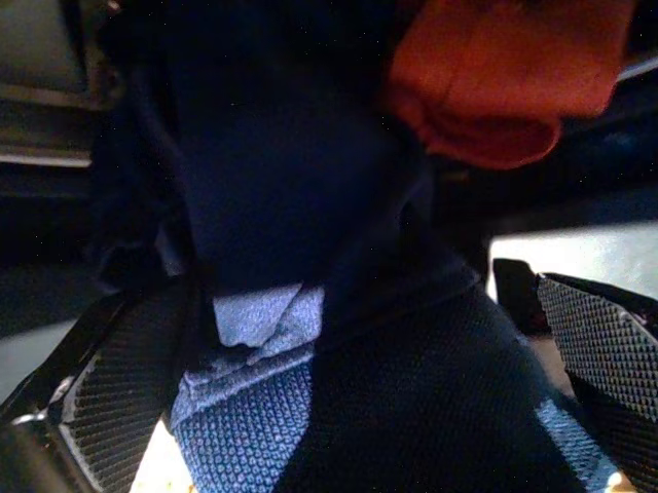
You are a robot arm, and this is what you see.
the point at [105, 340] z distance from camera: 0.065 m.
the navy blue garment @ [278, 195] z distance from camera: 0.096 m.
the point at [269, 91] z distance from camera: 0.100 m.
the point at [377, 154] z distance from camera: 0.099 m.
the point at [210, 178] z distance from camera: 0.099 m.
the point at [193, 87] z distance from camera: 0.104 m.
